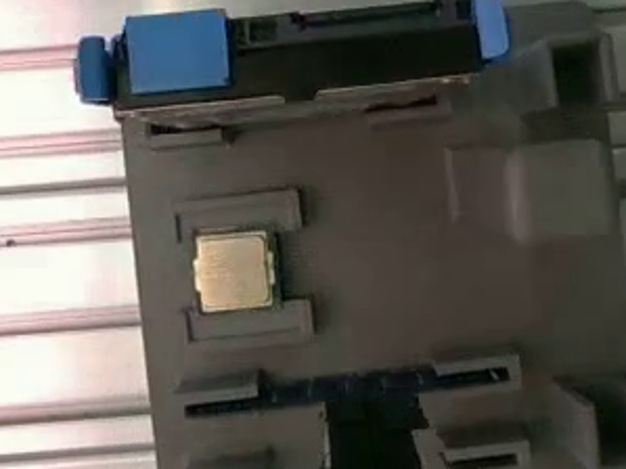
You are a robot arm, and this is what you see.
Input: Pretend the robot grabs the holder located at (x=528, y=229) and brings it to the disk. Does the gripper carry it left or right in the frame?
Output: left
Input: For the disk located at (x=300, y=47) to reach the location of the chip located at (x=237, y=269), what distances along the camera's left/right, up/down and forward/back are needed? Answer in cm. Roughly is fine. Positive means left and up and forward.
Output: (3, -8, 13)
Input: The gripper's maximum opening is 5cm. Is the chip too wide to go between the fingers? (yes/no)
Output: no
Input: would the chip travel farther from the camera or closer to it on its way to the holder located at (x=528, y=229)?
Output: closer
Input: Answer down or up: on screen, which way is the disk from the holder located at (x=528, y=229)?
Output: up
